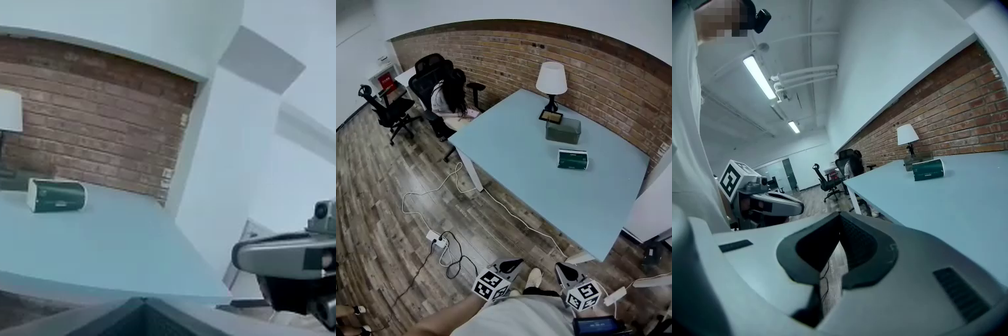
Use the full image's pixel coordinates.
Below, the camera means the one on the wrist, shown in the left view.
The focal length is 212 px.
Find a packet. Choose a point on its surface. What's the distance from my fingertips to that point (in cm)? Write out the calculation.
Where the fingertips would meet: pixel (161, 293), depth ≈ 11.0 cm
Packet: pixel (57, 195), depth ≈ 59.9 cm
Ahead = object depth - fingertip depth = 59.9 - 11.0 = 48.9 cm
Right of the fingertips ≈ -27.3 cm
Down from the fingertips ≈ -5.4 cm
Total distance = √(ahead² + right² + down²) = √(48.9² + (-27.3)² + (-5.4)²) = 56.3 cm
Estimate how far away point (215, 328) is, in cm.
6.9
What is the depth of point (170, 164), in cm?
117.3
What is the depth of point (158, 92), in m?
1.060
